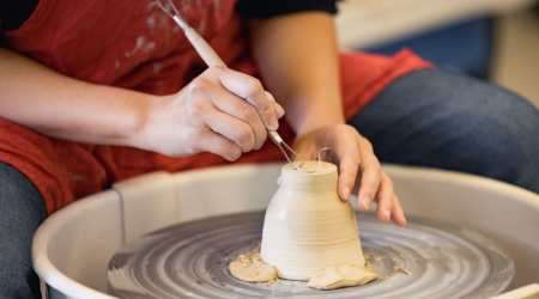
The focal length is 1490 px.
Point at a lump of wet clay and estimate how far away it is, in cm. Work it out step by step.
Position in the image: (341, 276)
Edges: (307, 282), (375, 273)
Apparent size = sqrt((375 - 307)^2 + (282 - 273)^2) = 69 px
Physical size ≈ 6.8 cm
Depth = focal length * physical size / apparent size = 1490 * 6.8 / 69 = 146.8 cm
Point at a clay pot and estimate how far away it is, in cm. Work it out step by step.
Position in the image: (309, 223)
Edges: (308, 162), (309, 278)
Apparent size = sqrt((309 - 308)^2 + (278 - 162)^2) = 116 px
Physical size ≈ 11.6 cm
Depth = focal length * physical size / apparent size = 1490 * 11.6 / 116 = 149.0 cm
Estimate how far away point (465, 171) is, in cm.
178.5
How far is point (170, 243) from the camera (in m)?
1.596
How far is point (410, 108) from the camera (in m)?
1.795
